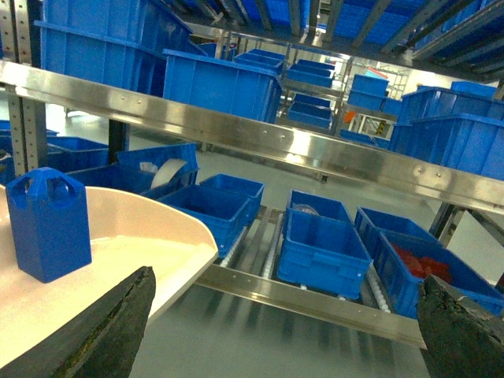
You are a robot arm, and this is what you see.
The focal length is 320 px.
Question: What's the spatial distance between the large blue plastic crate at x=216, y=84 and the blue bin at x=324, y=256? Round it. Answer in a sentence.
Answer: The segment joining the large blue plastic crate at x=216, y=84 and the blue bin at x=324, y=256 has a length of 0.70 metres.

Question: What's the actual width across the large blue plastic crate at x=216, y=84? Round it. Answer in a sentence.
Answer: In reality, the large blue plastic crate at x=216, y=84 is 0.15 metres wide.

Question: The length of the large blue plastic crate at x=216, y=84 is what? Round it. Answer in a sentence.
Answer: The actual length of the large blue plastic crate at x=216, y=84 is close to 0.38 metres.

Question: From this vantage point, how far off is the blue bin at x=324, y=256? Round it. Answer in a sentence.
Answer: The blue bin at x=324, y=256 sits 1.15 metres from the camera.

